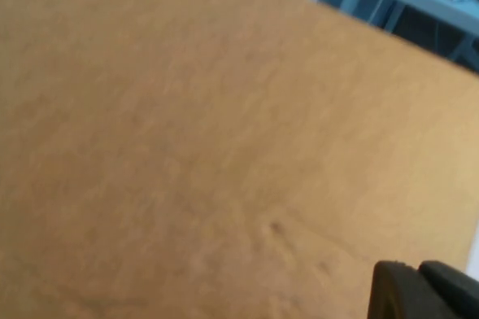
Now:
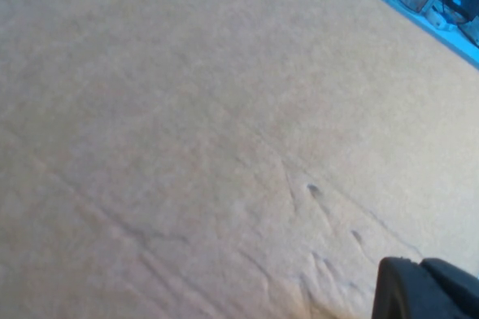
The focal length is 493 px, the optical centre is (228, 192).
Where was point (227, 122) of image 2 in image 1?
[182, 176]
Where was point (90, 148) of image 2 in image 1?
[44, 229]
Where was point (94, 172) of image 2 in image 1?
[49, 252]
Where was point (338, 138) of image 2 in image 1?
[299, 170]
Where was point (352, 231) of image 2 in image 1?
[319, 263]
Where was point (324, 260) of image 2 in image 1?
[289, 298]
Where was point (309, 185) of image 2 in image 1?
[270, 224]
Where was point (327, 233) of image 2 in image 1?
[290, 271]
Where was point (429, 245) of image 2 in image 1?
hidden
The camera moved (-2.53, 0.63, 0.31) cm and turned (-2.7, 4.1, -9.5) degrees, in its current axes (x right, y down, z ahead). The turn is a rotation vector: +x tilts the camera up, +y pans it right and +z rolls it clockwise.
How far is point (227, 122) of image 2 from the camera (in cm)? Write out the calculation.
In image 1: (182, 176)
Lens distortion: small
Corrected for the turn = (182, 176) rotated by (2.7, -4.1, 9.5) degrees = (151, 142)
Disparity in x = 151 - 227 = -76 px
Pixels from centre = 151 - 228 = -77 px
Depth = (focal length · move right - pixels from centre · move ahead) / disparity = (493 · (-2.53) - (-77) · 0.31) / (-76) = (-1247.29 - (-23.87)) / (-76) = -1223.42 / (-76) = 16.1 cm
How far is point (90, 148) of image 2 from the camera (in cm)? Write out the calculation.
In image 1: (44, 229)
Lens distortion: small
Corrected for the turn = (44, 229) rotated by (2.7, -4.1, 9.5) degrees = (1, 172)
Disparity in x = 1 - 90 = -89 px
Pixels from centre = 1 - 228 = -227 px
Depth = (focal length · move right - pixels from centre · move ahead) / disparity = (493 · (-2.53) - (-227) · 0.31) / (-89) = (-1247.29 - (-70.37)) / (-89) = -1176.92 / (-89) = 13.2 cm
